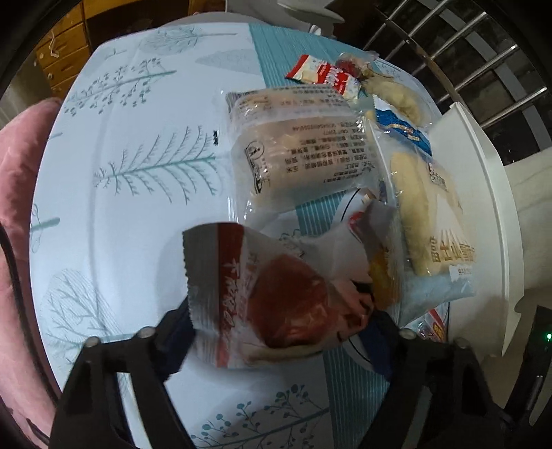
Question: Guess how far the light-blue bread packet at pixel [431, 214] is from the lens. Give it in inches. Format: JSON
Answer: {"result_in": 4.6}

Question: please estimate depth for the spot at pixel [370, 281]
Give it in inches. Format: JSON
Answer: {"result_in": 3.4}

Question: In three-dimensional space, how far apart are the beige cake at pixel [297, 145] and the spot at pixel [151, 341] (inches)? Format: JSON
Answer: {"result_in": 4.8}

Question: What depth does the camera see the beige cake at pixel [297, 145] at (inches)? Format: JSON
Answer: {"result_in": 4.6}

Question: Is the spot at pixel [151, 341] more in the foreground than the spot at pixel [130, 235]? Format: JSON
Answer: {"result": true}

